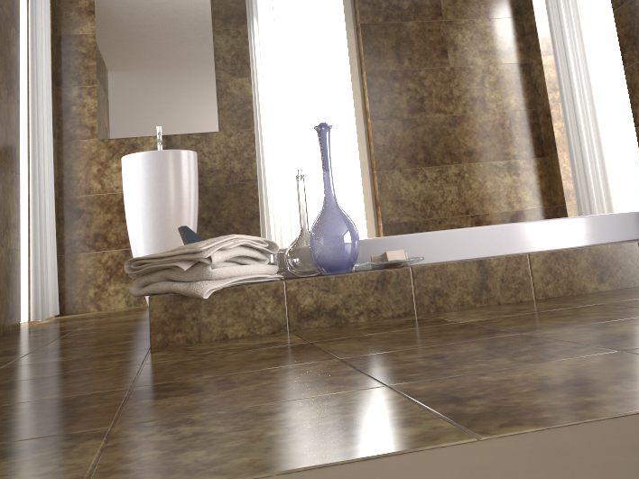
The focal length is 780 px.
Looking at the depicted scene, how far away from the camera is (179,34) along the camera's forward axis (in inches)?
205

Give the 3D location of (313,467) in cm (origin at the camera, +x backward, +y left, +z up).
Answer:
(-70, 0, -18)

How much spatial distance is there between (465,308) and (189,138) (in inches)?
135

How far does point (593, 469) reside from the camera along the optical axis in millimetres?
603

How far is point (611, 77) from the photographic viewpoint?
5.30 metres

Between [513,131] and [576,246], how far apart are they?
341 cm

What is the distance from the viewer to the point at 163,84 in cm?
518

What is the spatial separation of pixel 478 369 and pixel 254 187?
4.24m

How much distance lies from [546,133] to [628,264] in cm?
351

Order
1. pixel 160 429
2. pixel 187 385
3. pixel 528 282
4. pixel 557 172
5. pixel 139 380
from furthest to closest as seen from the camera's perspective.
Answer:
pixel 557 172
pixel 528 282
pixel 139 380
pixel 187 385
pixel 160 429

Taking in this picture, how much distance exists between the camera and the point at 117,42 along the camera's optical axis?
16.9 ft

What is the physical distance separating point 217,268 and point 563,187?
12.9ft

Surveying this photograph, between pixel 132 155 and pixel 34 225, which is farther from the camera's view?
pixel 132 155

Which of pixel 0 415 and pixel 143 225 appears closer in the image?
pixel 0 415

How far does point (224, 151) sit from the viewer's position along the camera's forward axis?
524 cm

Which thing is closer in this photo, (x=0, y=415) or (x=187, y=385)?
(x=0, y=415)

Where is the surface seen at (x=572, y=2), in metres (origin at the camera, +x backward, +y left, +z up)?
(-4.80, -1.64, 1.51)

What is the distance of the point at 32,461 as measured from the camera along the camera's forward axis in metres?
0.86

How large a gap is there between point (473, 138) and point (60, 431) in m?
4.81

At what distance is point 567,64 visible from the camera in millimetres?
4982

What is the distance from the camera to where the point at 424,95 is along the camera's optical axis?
5.48 metres

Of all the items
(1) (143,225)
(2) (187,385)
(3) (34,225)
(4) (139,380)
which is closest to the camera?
(2) (187,385)

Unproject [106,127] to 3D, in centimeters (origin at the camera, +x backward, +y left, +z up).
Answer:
(-511, 138, 73)
